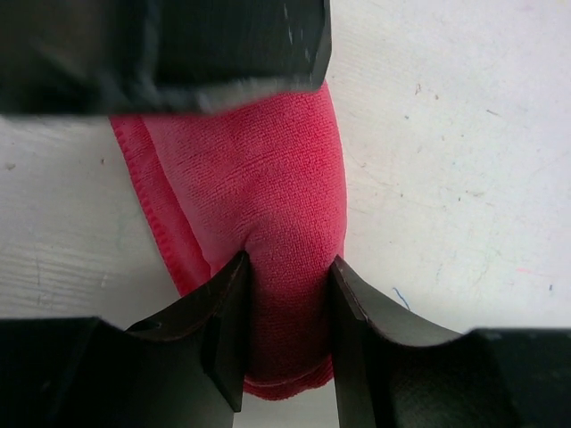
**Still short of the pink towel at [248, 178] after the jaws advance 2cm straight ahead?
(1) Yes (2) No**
2

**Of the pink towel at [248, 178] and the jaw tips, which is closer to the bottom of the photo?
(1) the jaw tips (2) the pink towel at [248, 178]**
1

